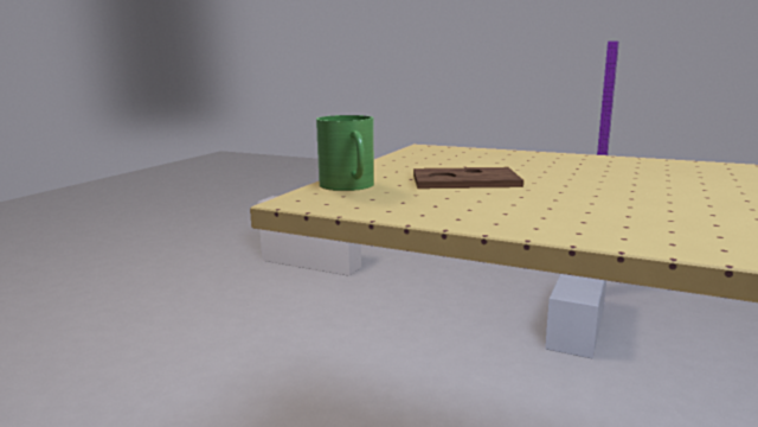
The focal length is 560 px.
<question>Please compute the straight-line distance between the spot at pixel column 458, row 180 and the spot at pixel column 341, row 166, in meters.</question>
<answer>0.170 meters</answer>
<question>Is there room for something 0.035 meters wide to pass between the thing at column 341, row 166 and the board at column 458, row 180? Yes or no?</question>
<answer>yes</answer>
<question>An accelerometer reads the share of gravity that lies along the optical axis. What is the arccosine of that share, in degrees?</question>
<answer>74 degrees</answer>
